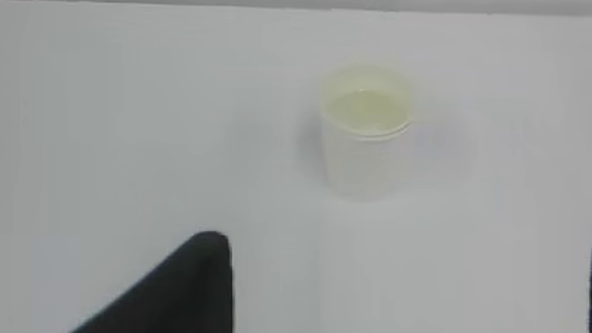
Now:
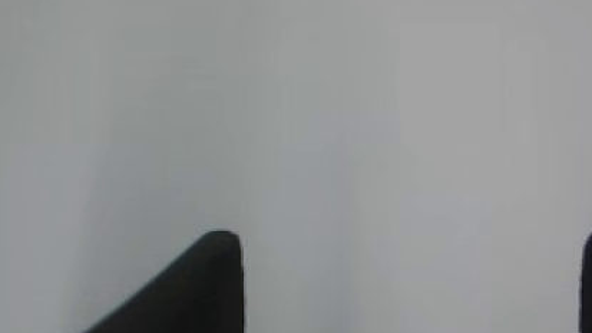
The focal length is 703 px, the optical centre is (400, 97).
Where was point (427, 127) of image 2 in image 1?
out of view
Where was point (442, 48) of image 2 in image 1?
out of view
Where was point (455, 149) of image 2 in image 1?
out of view
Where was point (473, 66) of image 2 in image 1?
out of view
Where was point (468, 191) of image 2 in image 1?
out of view
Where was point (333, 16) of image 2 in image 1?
out of view
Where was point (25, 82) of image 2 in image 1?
out of view
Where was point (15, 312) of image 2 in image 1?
out of view
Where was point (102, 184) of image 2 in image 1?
out of view
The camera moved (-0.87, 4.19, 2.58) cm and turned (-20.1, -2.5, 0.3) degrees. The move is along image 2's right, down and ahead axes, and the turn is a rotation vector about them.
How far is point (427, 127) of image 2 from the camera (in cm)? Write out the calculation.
Same point in image 1: out of view, so can't triangulate
Depth by eye ≈ 40.9 cm
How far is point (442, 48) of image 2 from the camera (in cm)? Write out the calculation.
Same point in image 1: out of view, so can't triangulate
Depth by eye ≈ 43.5 cm
